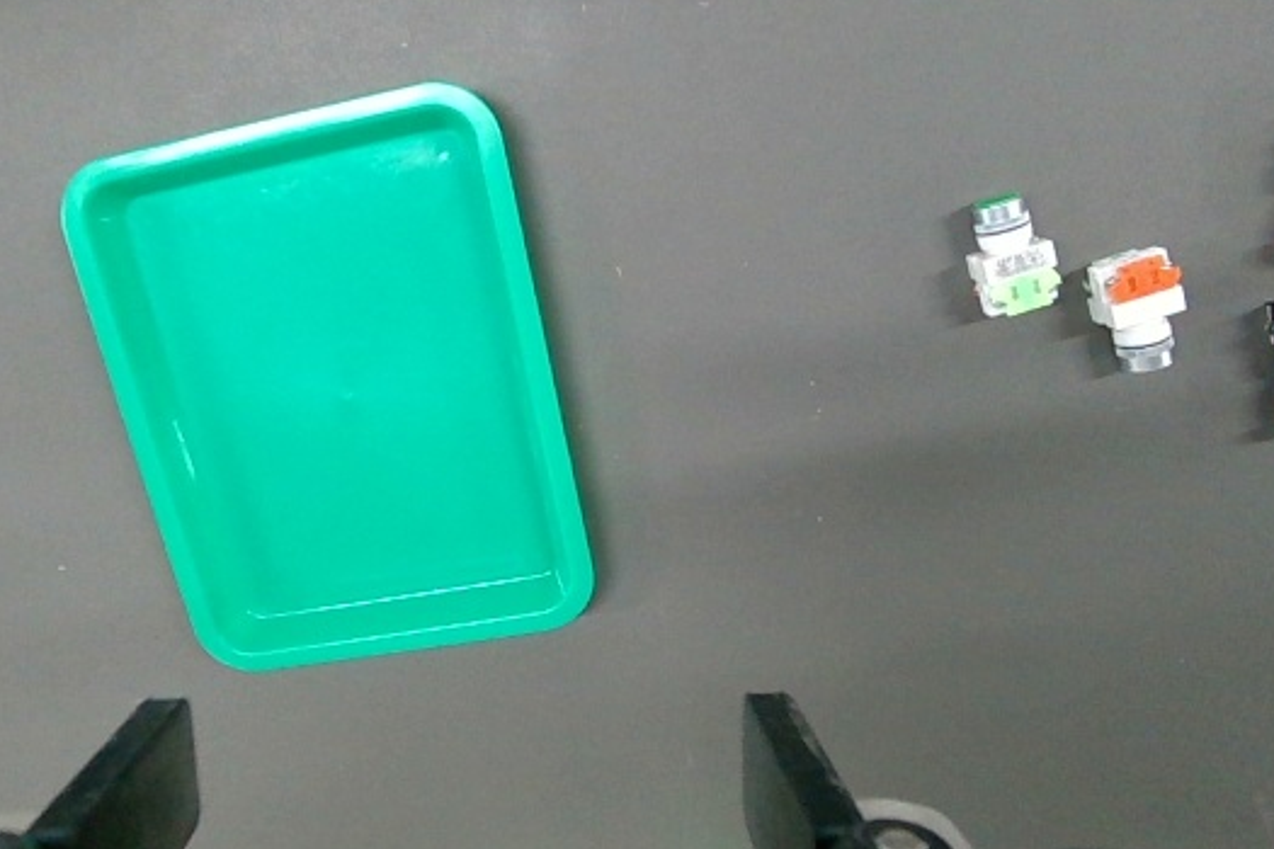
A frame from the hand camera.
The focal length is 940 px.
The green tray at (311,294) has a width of 26cm.
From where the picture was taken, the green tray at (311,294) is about 57cm away.
